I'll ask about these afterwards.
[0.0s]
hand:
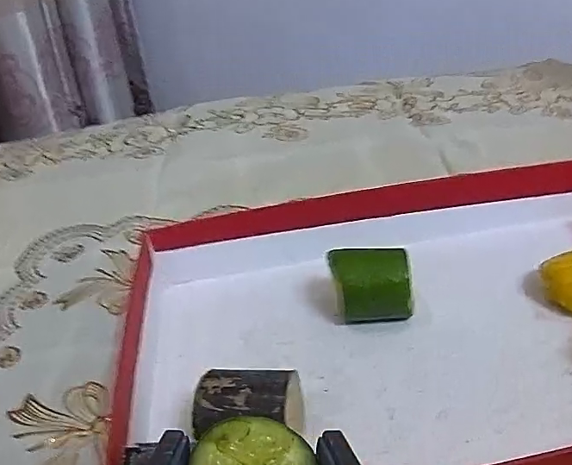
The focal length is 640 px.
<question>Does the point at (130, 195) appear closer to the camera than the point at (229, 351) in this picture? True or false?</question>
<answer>false</answer>
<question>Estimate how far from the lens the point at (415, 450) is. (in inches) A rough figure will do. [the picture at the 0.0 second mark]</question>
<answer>9 inches</answer>
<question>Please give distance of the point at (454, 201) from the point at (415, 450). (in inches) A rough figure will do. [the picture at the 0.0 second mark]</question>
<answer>6 inches</answer>
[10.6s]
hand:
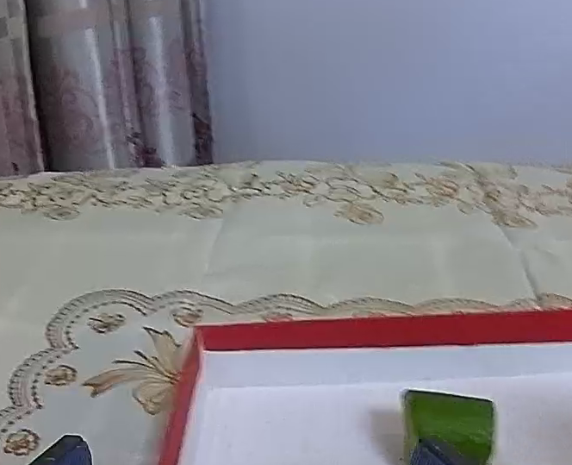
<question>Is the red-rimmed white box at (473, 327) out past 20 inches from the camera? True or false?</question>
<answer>false</answer>
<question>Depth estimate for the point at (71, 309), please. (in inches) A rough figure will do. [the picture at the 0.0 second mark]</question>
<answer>14 inches</answer>
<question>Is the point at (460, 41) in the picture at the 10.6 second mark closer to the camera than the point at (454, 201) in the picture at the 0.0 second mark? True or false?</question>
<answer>false</answer>
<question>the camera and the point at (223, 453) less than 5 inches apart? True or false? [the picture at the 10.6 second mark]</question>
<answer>false</answer>
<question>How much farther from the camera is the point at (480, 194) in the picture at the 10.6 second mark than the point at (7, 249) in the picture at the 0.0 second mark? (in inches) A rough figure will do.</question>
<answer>4 inches</answer>
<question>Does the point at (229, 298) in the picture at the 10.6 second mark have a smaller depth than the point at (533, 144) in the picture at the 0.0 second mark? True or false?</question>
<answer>true</answer>
